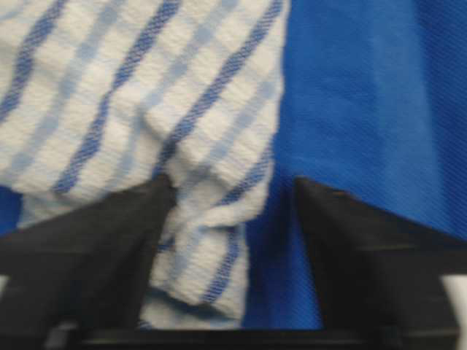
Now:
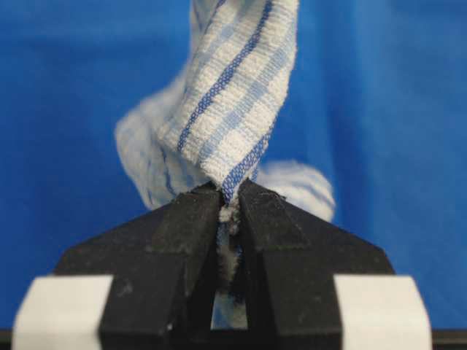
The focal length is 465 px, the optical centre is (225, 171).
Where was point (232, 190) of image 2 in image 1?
moved
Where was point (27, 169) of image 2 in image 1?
out of view
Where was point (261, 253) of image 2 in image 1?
on the gripper
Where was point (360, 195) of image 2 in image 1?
out of view
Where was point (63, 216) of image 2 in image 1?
out of view
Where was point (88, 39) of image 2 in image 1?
out of view
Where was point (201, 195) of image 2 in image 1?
on the gripper
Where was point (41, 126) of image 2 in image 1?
out of view
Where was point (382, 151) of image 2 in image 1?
out of view
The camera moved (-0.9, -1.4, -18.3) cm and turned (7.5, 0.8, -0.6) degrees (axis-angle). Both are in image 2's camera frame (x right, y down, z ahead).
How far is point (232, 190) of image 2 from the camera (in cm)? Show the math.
In image 1: it moved, so can't triangulate
Depth by eye ≈ 13.2 cm
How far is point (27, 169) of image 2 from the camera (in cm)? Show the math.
In image 1: out of view, so can't triangulate
Depth by eye ≈ 36.4 cm
